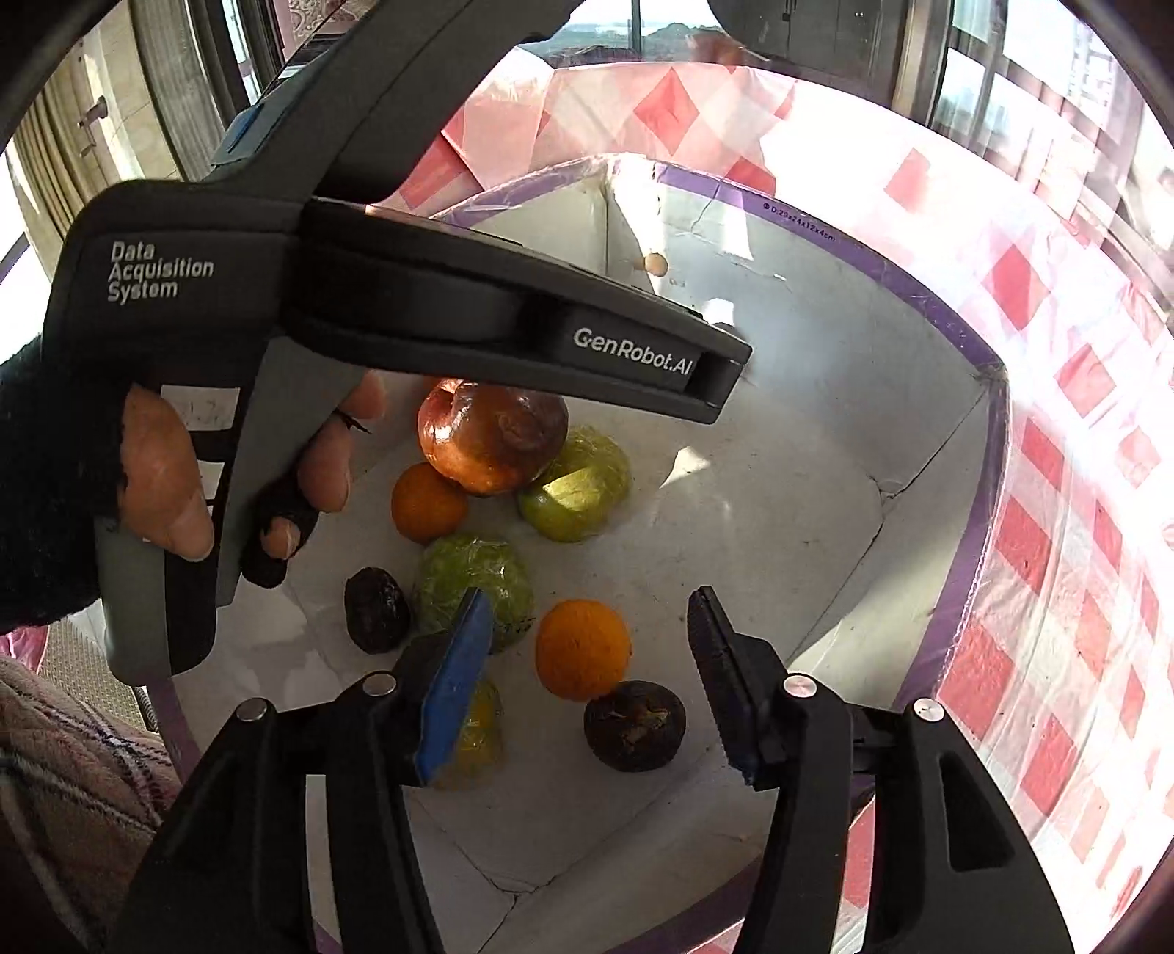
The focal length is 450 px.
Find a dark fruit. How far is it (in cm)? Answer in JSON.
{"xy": [633, 726], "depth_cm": 16.0}
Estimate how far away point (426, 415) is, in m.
0.190
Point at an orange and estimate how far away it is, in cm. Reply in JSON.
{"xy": [585, 647], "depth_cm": 16.7}
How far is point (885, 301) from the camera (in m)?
0.164
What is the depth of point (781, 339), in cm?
22.9
